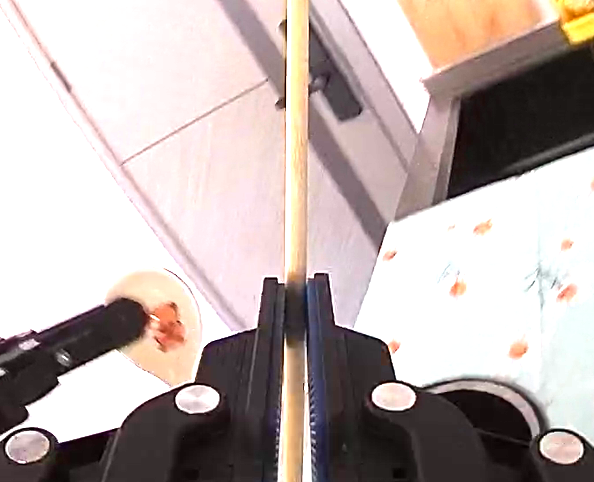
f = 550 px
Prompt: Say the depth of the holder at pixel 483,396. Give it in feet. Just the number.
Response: 0.8

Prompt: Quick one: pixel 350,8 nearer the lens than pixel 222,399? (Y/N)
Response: N

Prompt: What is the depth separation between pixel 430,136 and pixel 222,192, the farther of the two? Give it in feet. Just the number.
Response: 1.9

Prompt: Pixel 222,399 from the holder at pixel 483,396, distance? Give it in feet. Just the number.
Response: 0.7

